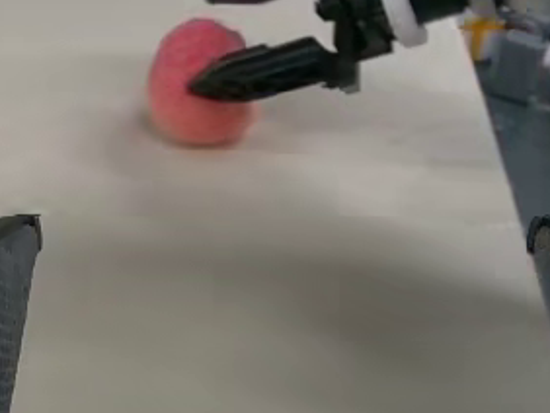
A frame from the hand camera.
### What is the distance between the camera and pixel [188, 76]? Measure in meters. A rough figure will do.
about 0.41 meters

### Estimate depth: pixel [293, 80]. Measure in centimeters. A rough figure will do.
about 39 centimeters

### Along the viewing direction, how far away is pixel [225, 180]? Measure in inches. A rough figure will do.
about 16 inches

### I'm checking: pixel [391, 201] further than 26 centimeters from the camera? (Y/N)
Y

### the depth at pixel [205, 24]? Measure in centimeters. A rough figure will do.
about 42 centimeters

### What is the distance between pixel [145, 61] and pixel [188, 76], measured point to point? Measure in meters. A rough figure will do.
about 0.13 meters

